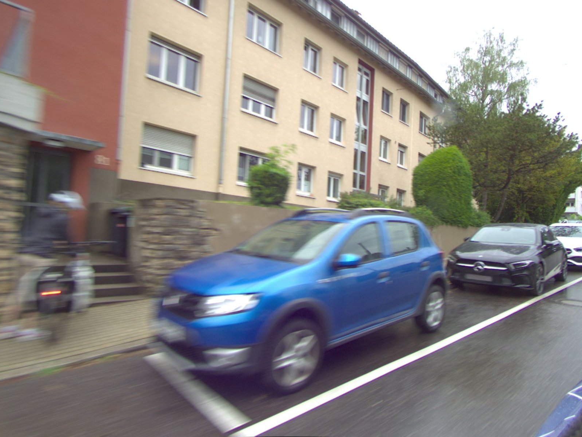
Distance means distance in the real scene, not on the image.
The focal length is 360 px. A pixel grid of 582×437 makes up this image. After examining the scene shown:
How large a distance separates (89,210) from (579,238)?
14310mm

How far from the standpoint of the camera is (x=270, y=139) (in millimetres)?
14791

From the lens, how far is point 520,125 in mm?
14744

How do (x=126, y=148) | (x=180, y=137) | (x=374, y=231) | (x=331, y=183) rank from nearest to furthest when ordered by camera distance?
(x=374, y=231), (x=126, y=148), (x=180, y=137), (x=331, y=183)

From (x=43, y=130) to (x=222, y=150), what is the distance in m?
5.87

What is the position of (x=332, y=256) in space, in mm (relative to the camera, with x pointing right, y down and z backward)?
(550, 491, -4823)

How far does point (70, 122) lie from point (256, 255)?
280 inches

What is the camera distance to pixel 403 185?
22747 mm

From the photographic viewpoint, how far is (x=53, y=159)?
330 inches

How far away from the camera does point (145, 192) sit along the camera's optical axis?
11179 mm

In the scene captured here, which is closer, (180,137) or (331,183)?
(180,137)

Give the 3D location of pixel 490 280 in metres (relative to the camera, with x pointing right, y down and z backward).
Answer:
(4.02, 1.19, -7.30)

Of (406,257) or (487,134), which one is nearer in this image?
(406,257)

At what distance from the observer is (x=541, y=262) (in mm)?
7367

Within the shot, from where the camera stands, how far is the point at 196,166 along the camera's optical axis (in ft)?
40.8

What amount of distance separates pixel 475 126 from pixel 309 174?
7.85 meters

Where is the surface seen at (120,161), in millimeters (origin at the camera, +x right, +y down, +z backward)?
(-5046, -1638, -10672)

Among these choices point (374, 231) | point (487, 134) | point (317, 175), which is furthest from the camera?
point (317, 175)

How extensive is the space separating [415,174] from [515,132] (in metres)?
4.14

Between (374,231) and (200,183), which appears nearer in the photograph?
(374,231)

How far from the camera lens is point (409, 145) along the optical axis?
23217 mm

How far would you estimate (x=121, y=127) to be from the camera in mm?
10649

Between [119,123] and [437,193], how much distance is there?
9749mm
